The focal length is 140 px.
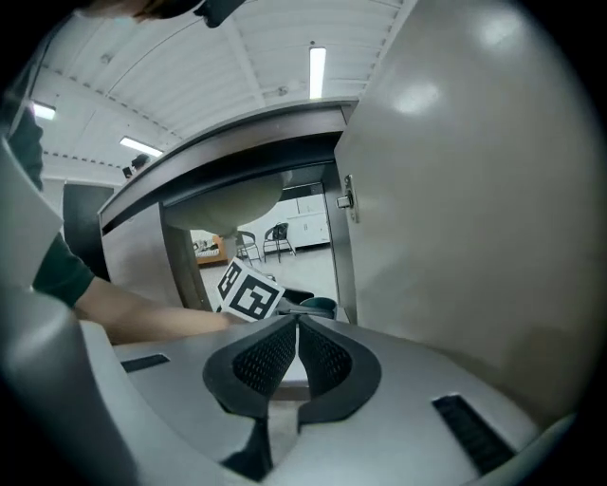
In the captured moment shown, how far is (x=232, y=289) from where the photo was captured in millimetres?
172

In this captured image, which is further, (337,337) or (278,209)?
(278,209)

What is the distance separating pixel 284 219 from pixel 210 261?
1.897 meters

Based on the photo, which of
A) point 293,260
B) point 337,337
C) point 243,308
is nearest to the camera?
point 337,337

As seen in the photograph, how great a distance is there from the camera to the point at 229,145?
0.622 ft

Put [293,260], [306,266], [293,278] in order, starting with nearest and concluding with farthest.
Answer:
[293,278] → [306,266] → [293,260]

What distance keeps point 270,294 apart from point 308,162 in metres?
0.211

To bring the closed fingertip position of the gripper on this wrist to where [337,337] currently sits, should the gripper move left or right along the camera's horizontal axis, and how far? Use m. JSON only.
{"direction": "right", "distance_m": 0.029}

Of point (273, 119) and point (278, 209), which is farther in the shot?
point (278, 209)

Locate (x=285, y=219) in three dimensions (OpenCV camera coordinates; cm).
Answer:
(-38.8, -55.5, 327.2)

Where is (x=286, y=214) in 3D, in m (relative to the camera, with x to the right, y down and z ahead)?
(-0.345, -0.667, 3.275)

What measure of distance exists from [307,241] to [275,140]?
2.699m

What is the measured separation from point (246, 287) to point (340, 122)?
273mm

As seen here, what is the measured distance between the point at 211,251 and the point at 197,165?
3.227 metres

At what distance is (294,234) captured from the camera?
2848mm

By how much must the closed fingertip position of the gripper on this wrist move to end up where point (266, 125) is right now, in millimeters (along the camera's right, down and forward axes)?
(-46, -235, 75)

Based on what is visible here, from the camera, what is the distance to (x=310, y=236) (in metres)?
2.858

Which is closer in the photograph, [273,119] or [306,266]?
[273,119]

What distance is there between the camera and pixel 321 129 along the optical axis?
0.180 metres

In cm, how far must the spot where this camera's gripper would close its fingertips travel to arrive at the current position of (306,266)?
195.4

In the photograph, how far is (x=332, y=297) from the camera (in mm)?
1095

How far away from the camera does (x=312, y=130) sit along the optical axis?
0.180 meters

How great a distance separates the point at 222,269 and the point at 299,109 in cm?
302.5

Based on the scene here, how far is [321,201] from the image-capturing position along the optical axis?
10.885 feet

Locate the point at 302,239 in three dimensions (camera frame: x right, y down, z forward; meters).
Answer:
(0.006, -0.082, 2.870)

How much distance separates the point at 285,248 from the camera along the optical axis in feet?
9.782

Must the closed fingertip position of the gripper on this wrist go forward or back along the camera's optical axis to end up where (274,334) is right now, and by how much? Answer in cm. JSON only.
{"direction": "back", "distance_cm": 2.4}
